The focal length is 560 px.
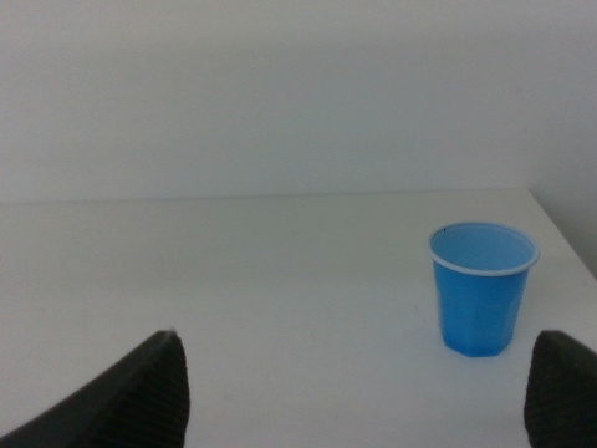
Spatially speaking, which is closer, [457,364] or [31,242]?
[457,364]

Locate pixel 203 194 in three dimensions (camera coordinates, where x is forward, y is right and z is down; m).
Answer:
(0.660, -0.111, -0.034)

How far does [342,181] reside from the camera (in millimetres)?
649

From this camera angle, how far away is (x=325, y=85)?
60.0 centimetres

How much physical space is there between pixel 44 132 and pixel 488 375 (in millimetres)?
524

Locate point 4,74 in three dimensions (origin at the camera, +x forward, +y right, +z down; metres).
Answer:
(0.606, -0.309, -0.157)

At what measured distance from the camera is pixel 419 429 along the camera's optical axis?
13.22 inches

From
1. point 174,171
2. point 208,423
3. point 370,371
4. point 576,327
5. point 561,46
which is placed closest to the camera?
point 208,423

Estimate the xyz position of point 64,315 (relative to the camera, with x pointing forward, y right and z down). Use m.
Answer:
(0.469, -0.191, 0.075)

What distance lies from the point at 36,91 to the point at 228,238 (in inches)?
10.29

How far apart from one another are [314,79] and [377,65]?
68mm

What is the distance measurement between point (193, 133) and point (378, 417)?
39.3 centimetres

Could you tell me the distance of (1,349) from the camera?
1.416ft

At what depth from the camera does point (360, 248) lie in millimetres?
543

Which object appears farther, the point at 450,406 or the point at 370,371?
the point at 370,371

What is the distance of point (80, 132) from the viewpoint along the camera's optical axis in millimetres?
632

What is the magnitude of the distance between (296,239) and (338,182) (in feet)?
0.381

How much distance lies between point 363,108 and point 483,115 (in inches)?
5.16

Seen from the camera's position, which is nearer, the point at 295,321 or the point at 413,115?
the point at 295,321

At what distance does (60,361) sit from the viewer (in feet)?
1.360

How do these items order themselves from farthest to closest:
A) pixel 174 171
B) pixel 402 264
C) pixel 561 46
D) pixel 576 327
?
1. pixel 174 171
2. pixel 561 46
3. pixel 402 264
4. pixel 576 327

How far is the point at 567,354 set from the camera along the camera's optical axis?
0.100 meters

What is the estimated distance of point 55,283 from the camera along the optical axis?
1.697 feet
